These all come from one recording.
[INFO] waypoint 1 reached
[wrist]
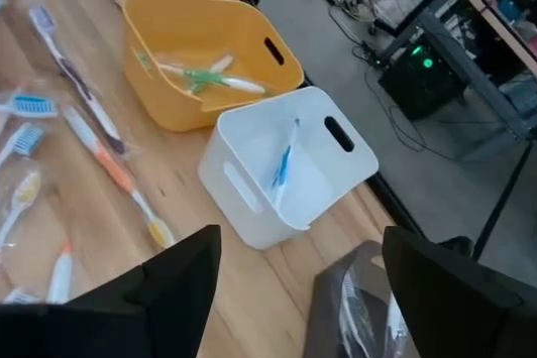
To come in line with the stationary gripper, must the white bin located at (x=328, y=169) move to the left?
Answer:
Yes.
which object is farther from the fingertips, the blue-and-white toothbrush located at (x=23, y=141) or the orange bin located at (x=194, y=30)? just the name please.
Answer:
The orange bin.
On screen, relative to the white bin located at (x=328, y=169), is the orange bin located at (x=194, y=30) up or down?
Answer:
Up.
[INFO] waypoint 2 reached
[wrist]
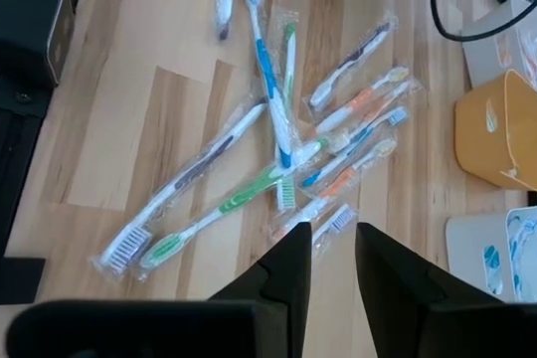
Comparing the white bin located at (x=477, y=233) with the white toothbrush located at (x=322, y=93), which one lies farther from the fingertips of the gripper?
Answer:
The white bin.
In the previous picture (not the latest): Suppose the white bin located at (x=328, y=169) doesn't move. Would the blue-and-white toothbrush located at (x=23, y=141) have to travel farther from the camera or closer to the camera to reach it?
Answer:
Farther.
